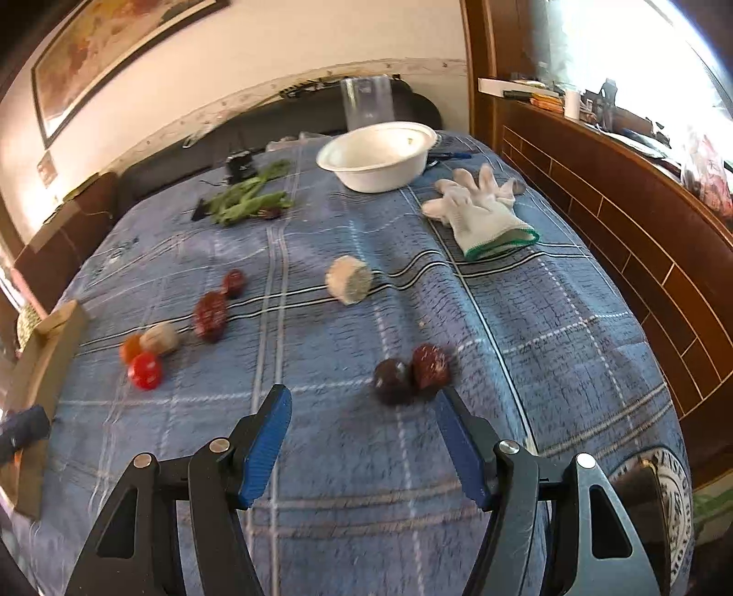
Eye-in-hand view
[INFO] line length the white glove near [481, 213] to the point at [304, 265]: 163 mm
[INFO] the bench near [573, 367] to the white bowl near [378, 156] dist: 350 mm
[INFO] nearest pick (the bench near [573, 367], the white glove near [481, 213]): the bench
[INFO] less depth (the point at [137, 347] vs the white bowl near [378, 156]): the point at [137, 347]
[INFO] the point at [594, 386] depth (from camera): 124 mm
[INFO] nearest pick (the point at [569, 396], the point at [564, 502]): the point at [564, 502]
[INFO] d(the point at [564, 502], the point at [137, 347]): 282 mm
